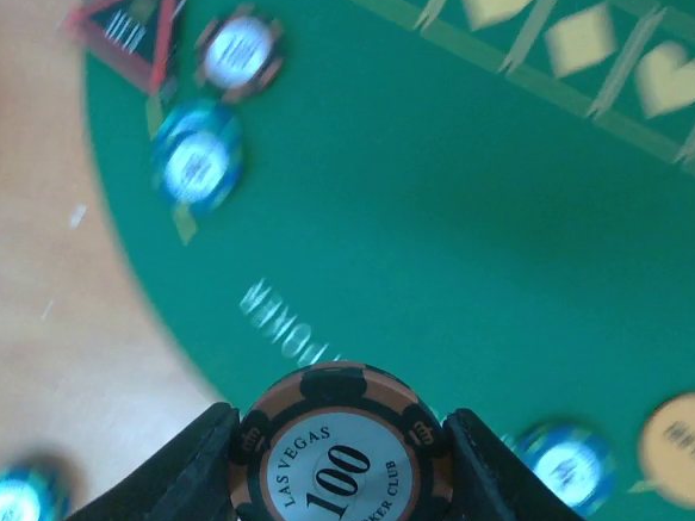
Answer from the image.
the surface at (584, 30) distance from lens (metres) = 0.22
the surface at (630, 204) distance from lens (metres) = 0.22
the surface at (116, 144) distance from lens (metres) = 0.23
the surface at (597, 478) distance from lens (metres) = 0.20
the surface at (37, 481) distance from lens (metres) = 0.21
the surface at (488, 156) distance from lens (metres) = 0.22
